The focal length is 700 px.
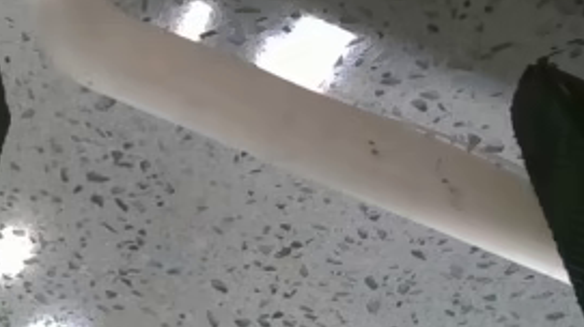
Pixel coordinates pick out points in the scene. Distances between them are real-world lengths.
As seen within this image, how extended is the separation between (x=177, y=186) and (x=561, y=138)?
0.087 metres

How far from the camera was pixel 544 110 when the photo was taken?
0.116m

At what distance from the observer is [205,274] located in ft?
0.596

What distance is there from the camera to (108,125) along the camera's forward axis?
157 millimetres

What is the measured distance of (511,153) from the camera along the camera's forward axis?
155 millimetres

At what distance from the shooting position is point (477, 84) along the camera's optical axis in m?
0.145

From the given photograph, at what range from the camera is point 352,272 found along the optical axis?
17.7 centimetres

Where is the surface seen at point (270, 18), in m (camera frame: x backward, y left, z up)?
(-0.140, 0.005, 0.029)

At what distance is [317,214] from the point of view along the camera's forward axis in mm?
168

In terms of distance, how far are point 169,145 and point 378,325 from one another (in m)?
0.073

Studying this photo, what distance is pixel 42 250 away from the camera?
182mm

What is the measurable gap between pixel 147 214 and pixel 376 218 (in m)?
0.055

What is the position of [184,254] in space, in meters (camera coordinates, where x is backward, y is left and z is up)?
(-0.178, 0.028, -0.023)

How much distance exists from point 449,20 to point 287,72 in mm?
33

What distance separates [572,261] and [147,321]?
0.120m

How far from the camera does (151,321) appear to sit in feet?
0.635

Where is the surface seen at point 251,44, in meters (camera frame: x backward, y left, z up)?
(-0.143, 0.009, 0.025)

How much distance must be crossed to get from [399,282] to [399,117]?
4.8cm
